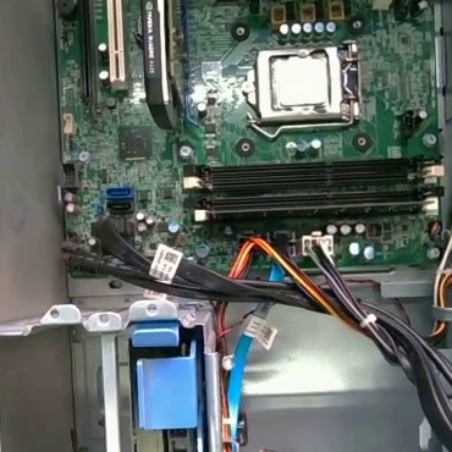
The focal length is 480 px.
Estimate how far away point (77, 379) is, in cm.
33.1
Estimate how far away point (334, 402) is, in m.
0.332
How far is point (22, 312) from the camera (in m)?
0.240
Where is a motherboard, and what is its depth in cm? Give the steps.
Position in the image: (227, 117)
Edges: (61, 133), (439, 133)
Size in pixels = 439 - 61 = 378 px
True size ~ 24.2 cm
Depth = focal length * true size / size in pixels = 480 * 24.2 / 378 = 30.7 cm
